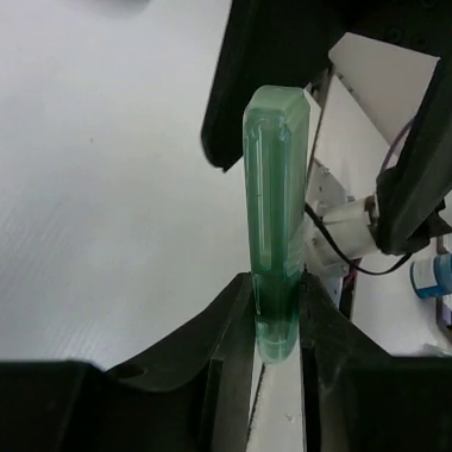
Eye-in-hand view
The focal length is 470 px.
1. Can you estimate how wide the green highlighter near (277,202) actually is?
0.015 meters
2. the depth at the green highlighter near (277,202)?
0.114 meters
